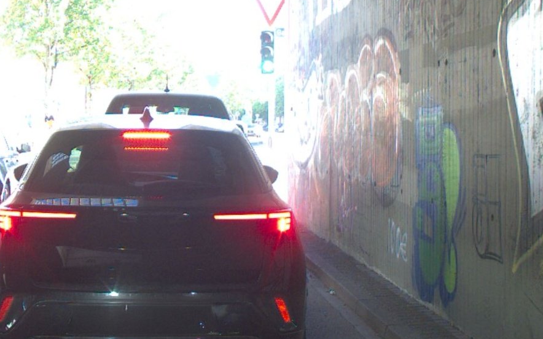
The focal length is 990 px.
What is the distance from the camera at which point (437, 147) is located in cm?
781

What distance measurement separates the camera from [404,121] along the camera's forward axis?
28.9ft

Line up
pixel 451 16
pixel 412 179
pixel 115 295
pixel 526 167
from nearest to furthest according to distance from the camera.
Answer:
pixel 115 295 → pixel 526 167 → pixel 451 16 → pixel 412 179

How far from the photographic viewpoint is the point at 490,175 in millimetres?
6602

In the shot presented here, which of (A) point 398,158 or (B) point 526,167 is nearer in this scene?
(B) point 526,167

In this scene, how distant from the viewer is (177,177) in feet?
16.6

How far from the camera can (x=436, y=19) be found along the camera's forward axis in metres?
7.78

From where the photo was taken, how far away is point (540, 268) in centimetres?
583

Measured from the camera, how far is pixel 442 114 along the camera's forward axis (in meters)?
7.65

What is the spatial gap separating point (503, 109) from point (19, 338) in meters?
3.31

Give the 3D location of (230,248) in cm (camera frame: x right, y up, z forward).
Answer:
(-21, -38, 506)

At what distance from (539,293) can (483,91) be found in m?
1.42

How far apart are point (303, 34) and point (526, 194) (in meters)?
8.71

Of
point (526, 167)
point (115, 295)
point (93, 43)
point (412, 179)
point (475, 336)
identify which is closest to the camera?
point (115, 295)

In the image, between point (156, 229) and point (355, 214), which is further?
point (355, 214)

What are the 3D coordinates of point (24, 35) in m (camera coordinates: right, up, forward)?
(-13.36, 6.88, 52.72)

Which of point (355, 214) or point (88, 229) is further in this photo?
point (355, 214)

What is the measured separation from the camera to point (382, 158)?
9618mm

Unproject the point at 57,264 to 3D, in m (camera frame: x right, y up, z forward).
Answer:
(-1.09, -0.46, 5.02)

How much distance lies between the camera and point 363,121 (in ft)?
34.4

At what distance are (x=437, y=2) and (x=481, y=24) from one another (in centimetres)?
112

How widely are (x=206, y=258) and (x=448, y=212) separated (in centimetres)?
301

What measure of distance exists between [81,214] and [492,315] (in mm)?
2977
